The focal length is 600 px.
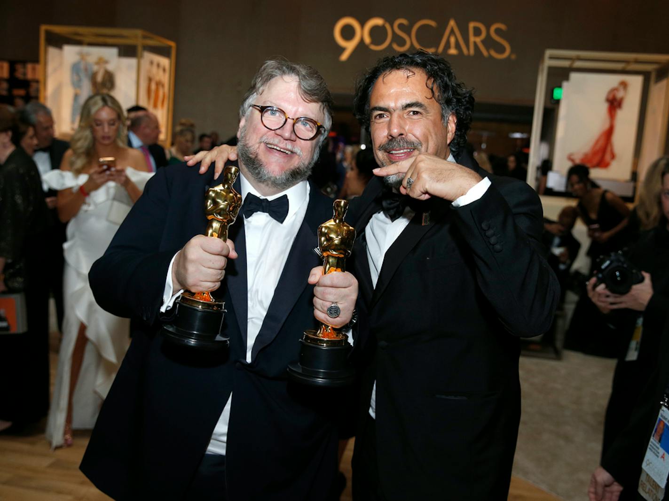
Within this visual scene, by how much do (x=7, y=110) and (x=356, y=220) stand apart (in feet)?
8.68

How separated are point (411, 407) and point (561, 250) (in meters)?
4.94

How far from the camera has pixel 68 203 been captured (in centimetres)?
375

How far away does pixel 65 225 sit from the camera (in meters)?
5.88

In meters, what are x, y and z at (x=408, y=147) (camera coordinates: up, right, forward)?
(0.31, 0.23, 1.83)

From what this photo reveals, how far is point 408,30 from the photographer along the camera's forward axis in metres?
11.3

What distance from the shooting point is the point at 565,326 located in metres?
7.44

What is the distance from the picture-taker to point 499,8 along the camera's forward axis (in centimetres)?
1121

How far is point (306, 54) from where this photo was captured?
11774mm

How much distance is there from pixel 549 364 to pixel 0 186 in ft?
16.8

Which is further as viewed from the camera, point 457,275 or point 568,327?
point 568,327

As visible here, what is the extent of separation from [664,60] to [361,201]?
6.61 m

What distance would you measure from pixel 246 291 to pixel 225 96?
1116 cm

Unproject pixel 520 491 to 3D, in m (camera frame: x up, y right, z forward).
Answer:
(-1.46, 1.12, 3.64)

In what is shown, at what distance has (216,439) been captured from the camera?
1.81m

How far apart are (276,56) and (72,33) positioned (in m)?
7.95

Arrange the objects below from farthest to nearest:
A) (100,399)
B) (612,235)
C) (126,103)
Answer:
(126,103), (612,235), (100,399)

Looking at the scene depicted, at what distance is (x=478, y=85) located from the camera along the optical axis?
37.5 feet

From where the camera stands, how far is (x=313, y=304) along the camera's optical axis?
1.65 meters

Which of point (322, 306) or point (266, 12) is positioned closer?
point (322, 306)

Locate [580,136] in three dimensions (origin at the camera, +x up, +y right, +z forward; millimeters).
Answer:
(1378, 2971, 7261)

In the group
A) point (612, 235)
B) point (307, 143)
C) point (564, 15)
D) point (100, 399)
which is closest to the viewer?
point (307, 143)

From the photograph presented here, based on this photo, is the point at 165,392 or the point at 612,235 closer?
the point at 165,392
